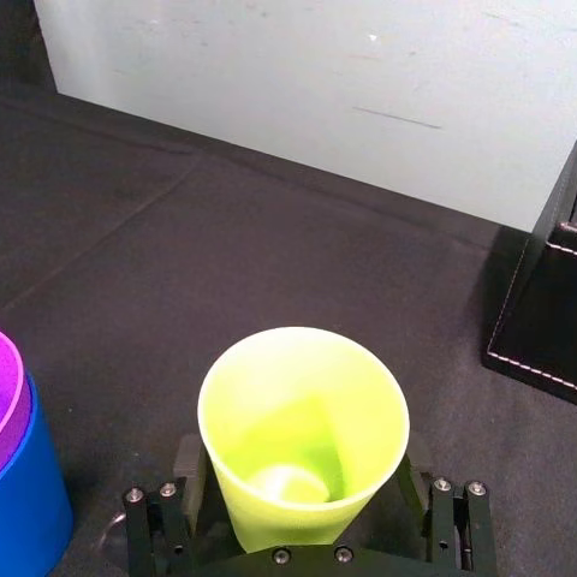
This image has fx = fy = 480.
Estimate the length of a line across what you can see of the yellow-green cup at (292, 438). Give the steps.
Real size ≈ 6.3 cm
Edge pixels: (213, 466), (404, 400)
Apparent size = √((404 - 213)² + (466 - 400)²) = 202 px
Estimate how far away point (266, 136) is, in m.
0.742
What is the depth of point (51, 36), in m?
0.856
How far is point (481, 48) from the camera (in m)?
0.523
